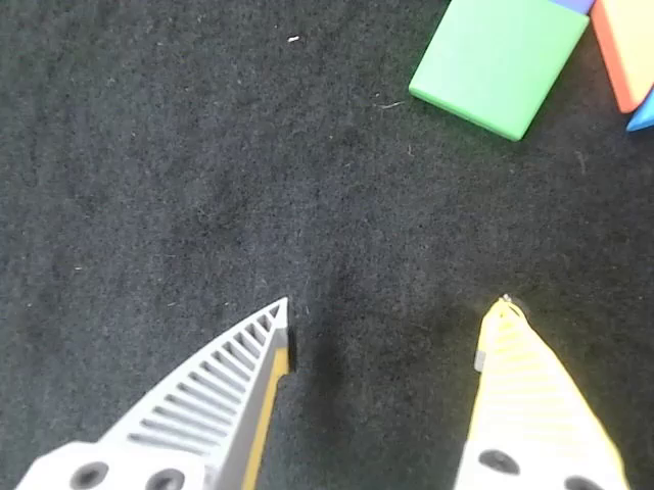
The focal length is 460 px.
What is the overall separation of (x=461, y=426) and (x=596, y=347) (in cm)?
4.2

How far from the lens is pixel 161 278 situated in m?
0.142

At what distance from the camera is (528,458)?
72mm

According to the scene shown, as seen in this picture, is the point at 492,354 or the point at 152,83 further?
the point at 152,83

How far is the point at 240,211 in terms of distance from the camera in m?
0.141

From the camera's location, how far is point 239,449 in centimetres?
8.7

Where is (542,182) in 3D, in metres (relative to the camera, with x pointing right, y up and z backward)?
(0.064, 0.016, -0.132)

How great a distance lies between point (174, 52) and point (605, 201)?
5.39 inches

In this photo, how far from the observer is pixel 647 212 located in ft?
0.420

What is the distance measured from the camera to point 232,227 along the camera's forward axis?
141 millimetres

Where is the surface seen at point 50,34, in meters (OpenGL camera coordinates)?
(-0.089, 0.069, -0.156)

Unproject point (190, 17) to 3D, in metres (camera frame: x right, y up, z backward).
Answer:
(-0.040, 0.072, -0.151)

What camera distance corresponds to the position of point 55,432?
0.142 meters

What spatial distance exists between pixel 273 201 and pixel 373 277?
1.48 inches

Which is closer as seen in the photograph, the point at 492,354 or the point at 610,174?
the point at 492,354

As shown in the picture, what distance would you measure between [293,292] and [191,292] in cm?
3.1

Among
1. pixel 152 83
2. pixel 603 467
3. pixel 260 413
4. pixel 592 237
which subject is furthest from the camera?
pixel 152 83

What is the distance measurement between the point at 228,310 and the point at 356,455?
0.055 m

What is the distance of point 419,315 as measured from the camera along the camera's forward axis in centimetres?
13.2

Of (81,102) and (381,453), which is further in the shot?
(81,102)

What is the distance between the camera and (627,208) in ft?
0.422

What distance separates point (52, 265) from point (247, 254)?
0.063 meters

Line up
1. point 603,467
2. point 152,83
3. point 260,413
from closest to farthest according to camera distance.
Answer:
point 603,467 < point 260,413 < point 152,83
